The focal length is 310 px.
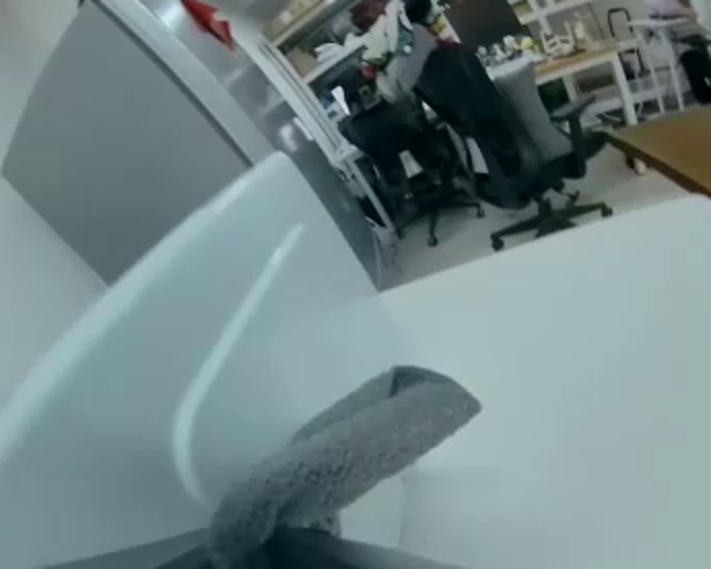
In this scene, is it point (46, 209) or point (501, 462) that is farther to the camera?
point (46, 209)

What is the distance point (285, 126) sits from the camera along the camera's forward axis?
26.62 inches

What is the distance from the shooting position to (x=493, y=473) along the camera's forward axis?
0.740 feet

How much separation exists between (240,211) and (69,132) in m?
0.658

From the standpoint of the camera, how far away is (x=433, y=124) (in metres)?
2.077

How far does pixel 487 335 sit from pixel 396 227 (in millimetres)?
2259

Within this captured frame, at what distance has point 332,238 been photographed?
0.238 meters

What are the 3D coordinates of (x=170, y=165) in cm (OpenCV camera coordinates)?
(-32.5, -24.1, 52.1)

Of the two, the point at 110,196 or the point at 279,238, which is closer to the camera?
the point at 279,238

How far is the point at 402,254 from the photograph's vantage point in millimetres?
2277

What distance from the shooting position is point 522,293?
36.5cm

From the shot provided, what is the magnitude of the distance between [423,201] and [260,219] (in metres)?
2.177

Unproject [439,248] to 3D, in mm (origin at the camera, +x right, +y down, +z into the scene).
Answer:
(536, -235, 2100)

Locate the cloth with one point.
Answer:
[330,452]

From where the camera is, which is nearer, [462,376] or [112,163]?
[462,376]

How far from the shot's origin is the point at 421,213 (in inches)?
98.74

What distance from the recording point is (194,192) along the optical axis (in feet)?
1.802

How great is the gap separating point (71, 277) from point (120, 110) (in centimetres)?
47.8
